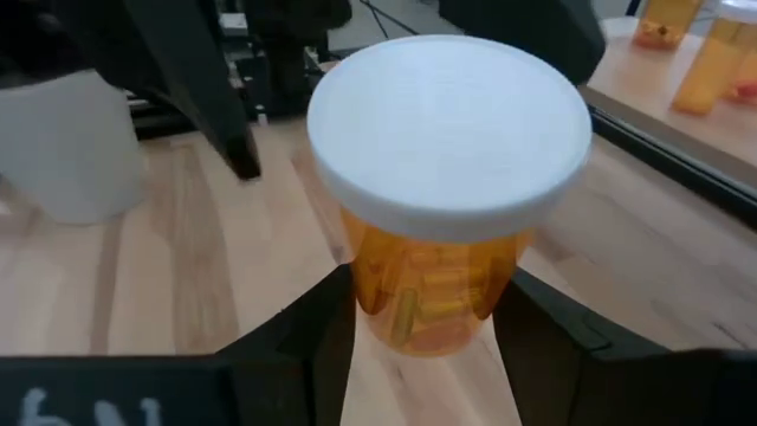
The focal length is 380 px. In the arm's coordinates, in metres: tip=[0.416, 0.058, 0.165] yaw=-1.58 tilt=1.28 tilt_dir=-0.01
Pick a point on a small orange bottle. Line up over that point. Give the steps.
Small orange bottle: pixel (729, 43)
Where the gripper would land: (418, 278)
Offset right in the picture ≈ 0.194 m
Offset up in the picture ≈ 0.160 m
Picture right, in the arm's axes = (cos(yaw), sin(yaw)) = (cos(-1.58), sin(-1.58)) = (-0.009, -1.000)
Picture up, in the arm's axes = (-sin(yaw), cos(yaw)) = (1.000, -0.009)
Move = offset right · picture right + offset up · picture up = 0.194 · (-0.009, -1.000) + 0.160 · (1.000, -0.009) = (0.158, -0.195) m
New position = tip + move = (0.416, 0.058) + (0.158, -0.195) = (0.574, -0.137) m
Length of the move = √(0.158² + (-0.195)²) = 0.251 m
Already lined up (within 0.02 m)? 0.251 ≥ 0.02, so no
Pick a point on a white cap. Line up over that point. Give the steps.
White cap: pixel (451, 123)
Where the gripper would land: (418, 278)
Offset right in the picture ≈ 0.001 m
Offset up in the picture ≈ -0.018 m, after correcting for the viewing angle (in raw pixels, the point is above the landing spot)
Picture right, in the arm's axes = (cos(yaw), sin(yaw)) = (cos(-1.58), sin(-1.58)) = (-0.009, -1.000)
Picture up, in the arm's axes = (-sin(yaw), cos(yaw)) = (1.000, -0.009)
Move = offset right · picture right + offset up · picture up = 0.001 · (-0.009, -1.000) + (-0.018) · (1.000, -0.009) = (-0.018, -0.001) m
New position = tip + move = (0.416, 0.058) + (-0.018, -0.001) = (0.398, 0.057) m
Length of the move = √((-0.018)² + (-0.001)²) = 0.018 m
Already lined up (within 0.02 m)? 0.018 < 0.02, so yes
